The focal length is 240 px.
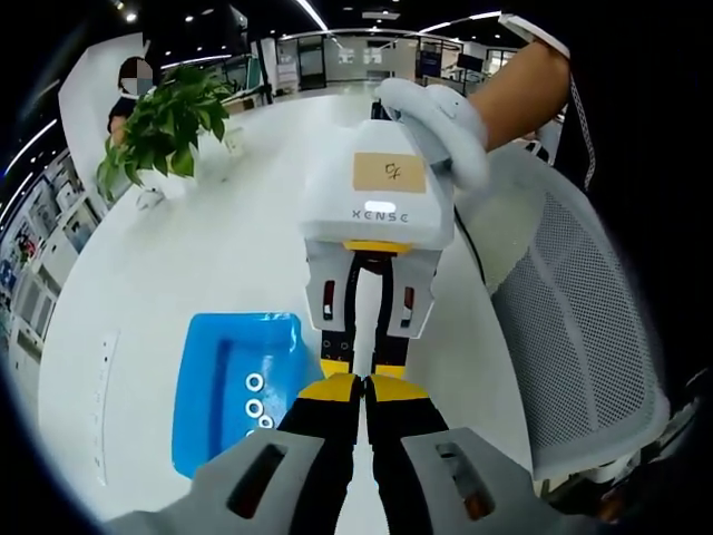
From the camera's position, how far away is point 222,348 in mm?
222

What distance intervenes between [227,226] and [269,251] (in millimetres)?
122

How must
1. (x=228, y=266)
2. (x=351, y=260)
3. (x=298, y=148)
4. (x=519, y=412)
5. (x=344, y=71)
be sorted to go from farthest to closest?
(x=344, y=71) > (x=298, y=148) > (x=228, y=266) > (x=519, y=412) > (x=351, y=260)

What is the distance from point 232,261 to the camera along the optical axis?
312mm

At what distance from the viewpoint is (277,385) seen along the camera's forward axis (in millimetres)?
202

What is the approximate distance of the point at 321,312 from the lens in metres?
0.152

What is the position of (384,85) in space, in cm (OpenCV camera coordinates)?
(1.0, -7.8, 7.8)

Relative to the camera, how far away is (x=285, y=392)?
19.8 centimetres

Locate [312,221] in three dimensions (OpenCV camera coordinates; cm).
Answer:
(-1.8, -1.7, 8.3)

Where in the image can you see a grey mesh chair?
(579,323)

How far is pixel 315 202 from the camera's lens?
3.20 inches

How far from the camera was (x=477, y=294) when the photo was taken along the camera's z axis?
270 mm

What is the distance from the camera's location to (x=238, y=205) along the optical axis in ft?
1.338

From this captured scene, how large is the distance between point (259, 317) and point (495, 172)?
14.69 inches

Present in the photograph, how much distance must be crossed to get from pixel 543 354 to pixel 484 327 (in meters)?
0.089

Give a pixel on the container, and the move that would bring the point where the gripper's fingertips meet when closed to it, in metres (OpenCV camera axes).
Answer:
(217, 378), offset (-0.159, 0.060, 0.084)

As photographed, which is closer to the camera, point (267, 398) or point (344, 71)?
point (267, 398)

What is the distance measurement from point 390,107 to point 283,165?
50.2cm

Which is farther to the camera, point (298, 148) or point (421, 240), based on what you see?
point (298, 148)
